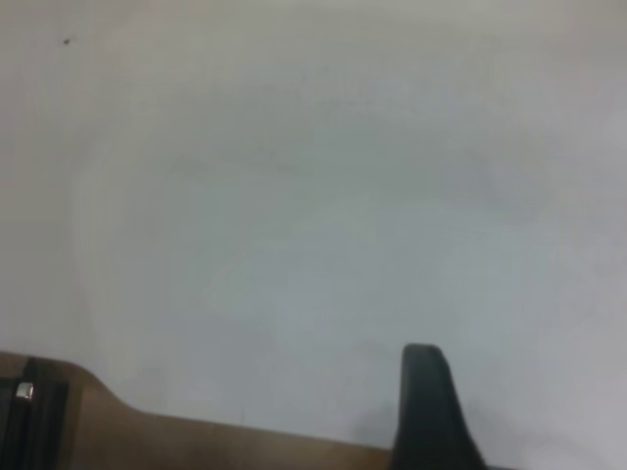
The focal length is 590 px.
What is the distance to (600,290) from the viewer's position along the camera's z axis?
414mm

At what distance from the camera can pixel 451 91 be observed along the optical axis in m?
0.456

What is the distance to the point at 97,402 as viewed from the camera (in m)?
0.404

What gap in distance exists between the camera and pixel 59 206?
0.441m

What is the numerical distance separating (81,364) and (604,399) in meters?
0.351

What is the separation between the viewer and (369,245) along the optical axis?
427 mm

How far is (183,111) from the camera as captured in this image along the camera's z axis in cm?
45.8

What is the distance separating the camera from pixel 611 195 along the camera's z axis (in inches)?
16.98

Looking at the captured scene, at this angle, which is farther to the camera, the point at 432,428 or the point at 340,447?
the point at 340,447

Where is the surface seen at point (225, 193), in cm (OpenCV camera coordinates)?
(-6.1, -3.5, 44.0)

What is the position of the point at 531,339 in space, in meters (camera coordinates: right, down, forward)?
(0.151, 0.067, 0.407)

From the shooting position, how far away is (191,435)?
1.304 feet

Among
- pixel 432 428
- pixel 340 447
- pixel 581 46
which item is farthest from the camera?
pixel 581 46

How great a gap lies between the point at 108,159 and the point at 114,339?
0.135 meters

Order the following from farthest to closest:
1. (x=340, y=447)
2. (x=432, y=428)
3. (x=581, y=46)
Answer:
(x=581, y=46)
(x=340, y=447)
(x=432, y=428)

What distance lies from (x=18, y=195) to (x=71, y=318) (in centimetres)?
10.3

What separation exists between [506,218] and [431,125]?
0.088 meters

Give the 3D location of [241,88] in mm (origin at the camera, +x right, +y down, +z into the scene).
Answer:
(-51, -117, 461)

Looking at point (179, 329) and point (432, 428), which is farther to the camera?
point (179, 329)

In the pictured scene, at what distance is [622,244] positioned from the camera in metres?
0.422

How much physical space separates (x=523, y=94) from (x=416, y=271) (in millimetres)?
161

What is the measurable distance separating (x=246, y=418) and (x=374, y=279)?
129mm

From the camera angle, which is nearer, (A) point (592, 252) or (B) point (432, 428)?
(B) point (432, 428)
